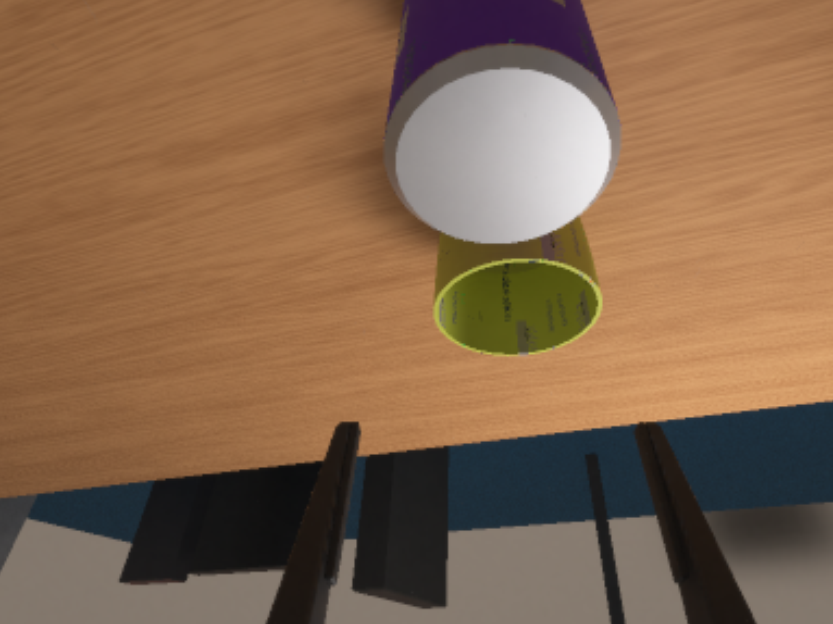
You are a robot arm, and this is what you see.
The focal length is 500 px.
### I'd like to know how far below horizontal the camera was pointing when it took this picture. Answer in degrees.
35

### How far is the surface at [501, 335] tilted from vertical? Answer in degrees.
1

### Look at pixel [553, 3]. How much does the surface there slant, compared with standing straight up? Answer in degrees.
0

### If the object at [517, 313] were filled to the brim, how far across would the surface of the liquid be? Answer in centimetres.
9.2

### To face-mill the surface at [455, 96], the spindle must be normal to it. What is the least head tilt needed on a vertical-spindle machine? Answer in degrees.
0

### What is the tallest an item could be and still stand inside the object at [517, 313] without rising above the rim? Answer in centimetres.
6.6

